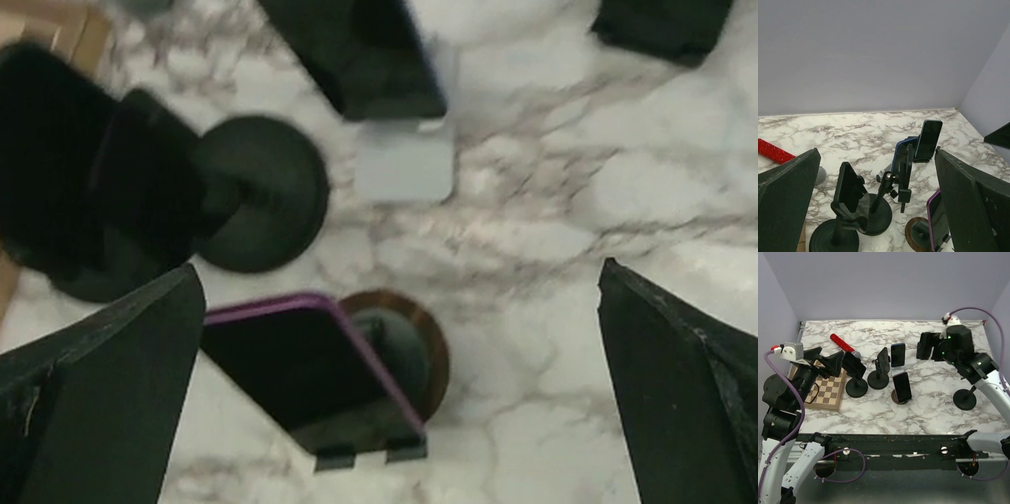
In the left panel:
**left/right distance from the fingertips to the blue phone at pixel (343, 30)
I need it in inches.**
1.3 inches left

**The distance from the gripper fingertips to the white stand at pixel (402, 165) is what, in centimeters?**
approximately 30.6 centimeters

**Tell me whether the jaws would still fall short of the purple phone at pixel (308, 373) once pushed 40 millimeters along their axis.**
yes

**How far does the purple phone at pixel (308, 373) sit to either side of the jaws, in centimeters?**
4.9 centimeters left

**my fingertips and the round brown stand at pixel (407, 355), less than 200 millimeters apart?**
no

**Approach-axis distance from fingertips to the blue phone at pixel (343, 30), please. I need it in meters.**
approximately 0.198 meters

